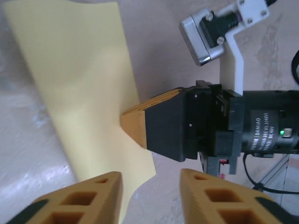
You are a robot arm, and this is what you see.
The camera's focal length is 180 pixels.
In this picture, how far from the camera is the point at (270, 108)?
It's 14.4 cm away.
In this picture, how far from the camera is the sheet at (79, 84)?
It's 15.4 cm away.
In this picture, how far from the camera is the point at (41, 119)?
It's 14.2 cm away.
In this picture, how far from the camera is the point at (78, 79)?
It's 15.3 cm away.
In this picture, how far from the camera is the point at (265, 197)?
It's 6.3 cm away.
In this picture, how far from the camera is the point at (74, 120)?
It's 15.8 cm away.
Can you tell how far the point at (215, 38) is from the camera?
I'd estimate 13.8 cm.
